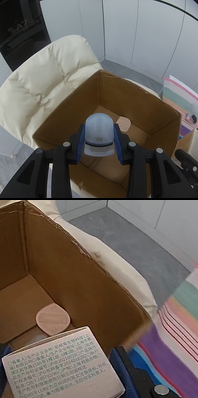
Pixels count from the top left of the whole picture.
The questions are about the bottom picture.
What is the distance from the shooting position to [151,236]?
127.0 cm

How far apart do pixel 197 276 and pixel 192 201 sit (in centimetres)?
62.6

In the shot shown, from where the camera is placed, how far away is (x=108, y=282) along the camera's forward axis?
0.259 m

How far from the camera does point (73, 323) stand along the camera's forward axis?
0.426 metres

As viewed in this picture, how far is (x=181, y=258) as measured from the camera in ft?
3.856

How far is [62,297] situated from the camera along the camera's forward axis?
1.311 feet

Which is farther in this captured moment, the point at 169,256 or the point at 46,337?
the point at 169,256

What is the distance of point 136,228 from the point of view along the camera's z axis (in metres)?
1.315

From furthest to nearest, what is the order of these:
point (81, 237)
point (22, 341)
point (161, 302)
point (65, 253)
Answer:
point (161, 302) > point (81, 237) > point (22, 341) > point (65, 253)

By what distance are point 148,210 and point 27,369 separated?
1.272 m

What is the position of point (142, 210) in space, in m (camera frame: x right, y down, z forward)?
(0.295, -0.549, 1.200)

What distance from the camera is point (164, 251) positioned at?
1.226 meters

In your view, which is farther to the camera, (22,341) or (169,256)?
(169,256)

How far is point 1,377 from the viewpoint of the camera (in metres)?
0.089

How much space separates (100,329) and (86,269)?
10.8cm

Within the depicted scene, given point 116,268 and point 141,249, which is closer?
point 116,268

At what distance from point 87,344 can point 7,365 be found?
0.136 ft

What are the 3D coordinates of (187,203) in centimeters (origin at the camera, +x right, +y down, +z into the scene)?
(49.1, -49.1, 93.8)

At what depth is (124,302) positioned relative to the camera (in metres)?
0.252

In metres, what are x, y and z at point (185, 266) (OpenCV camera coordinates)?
(0.542, -0.192, 1.177)

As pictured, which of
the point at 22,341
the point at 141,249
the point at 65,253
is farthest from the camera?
the point at 141,249

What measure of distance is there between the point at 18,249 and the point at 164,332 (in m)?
0.350

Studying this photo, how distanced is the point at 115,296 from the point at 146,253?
1.001 metres
